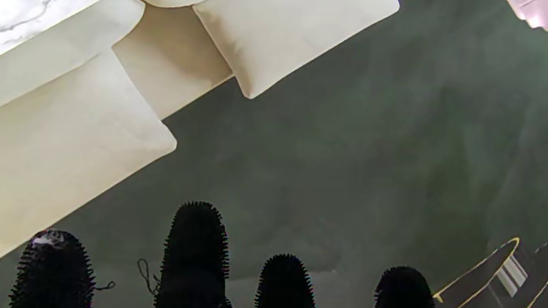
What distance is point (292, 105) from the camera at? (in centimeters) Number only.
66.7
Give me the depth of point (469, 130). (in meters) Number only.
0.783
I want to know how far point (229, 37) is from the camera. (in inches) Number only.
24.7
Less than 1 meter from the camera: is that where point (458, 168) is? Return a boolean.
True
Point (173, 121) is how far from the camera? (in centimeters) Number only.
59.2
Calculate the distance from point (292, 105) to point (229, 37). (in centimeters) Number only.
13.3
